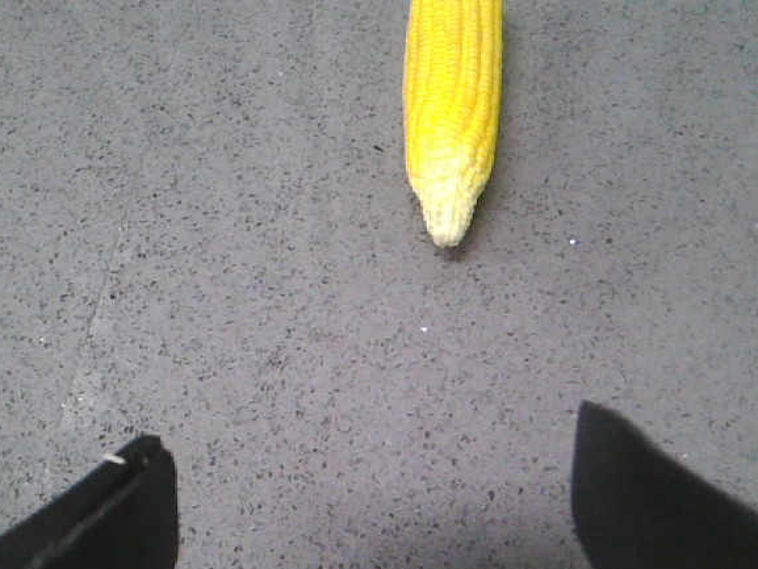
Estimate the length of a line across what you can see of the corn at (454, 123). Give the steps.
True span ~ 4.4 cm
Edge pixels: (405, 123), (497, 123)
Span in the image = 497 - 405 = 92 px
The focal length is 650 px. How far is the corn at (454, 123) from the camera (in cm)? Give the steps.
Depth = focal length * true span / span in the image = 650 * 4.4 / 92 = 31.1 cm
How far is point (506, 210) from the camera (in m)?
0.32
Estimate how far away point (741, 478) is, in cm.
25.3
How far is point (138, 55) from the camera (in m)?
0.39
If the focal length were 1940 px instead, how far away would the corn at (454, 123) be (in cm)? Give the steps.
Depth = focal length * true span / span in the image = 1940 * 4.4 / 92 = 92.8 cm
